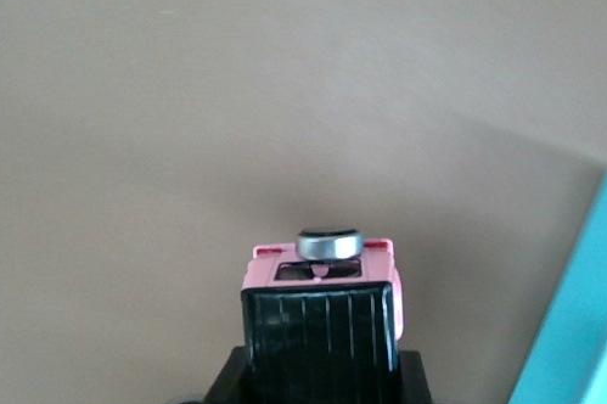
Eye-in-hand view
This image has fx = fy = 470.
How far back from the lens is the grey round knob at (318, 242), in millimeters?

147

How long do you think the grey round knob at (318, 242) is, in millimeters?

20

